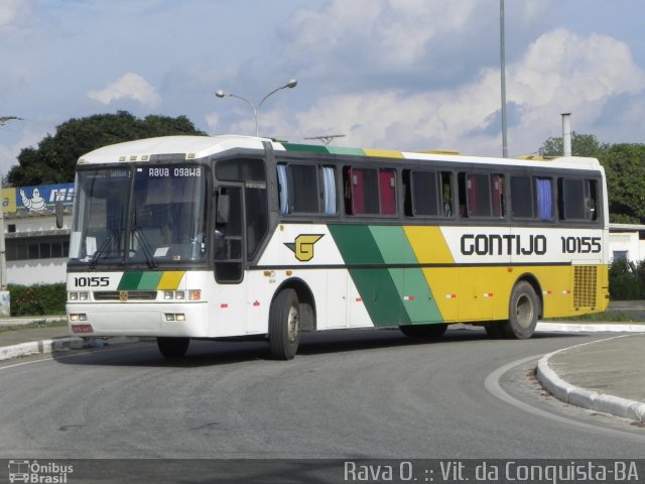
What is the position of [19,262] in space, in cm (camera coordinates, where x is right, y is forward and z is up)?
(-1812, 7262, -124)

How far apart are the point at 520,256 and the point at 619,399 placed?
12.5m

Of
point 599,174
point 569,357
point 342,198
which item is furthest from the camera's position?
point 599,174

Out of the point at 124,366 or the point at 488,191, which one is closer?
the point at 124,366

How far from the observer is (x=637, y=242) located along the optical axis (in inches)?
3036

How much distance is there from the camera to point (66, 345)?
23.3 meters

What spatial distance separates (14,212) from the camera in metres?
77.9

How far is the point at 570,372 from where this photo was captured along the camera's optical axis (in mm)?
15438

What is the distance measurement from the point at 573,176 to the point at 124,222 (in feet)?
38.3

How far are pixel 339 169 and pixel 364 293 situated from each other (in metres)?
2.18

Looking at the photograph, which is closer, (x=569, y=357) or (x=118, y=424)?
(x=118, y=424)

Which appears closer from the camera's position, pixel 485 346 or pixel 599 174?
pixel 485 346

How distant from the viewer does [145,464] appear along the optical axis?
30.9 feet

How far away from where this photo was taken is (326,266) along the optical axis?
20.2 m

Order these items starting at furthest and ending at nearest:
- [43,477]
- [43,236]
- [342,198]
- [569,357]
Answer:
1. [43,236]
2. [342,198]
3. [569,357]
4. [43,477]

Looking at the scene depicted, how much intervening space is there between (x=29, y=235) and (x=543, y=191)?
166 ft

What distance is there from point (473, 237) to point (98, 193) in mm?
8126

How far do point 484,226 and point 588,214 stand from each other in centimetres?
371

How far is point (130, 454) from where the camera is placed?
393 inches

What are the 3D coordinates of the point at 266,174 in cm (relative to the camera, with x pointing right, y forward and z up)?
(-88, 1911, 105)

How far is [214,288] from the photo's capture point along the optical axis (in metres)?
17.8

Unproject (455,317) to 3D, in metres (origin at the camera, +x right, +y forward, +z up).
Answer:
(2.52, 23.09, -1.43)

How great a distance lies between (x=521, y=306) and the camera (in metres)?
25.0
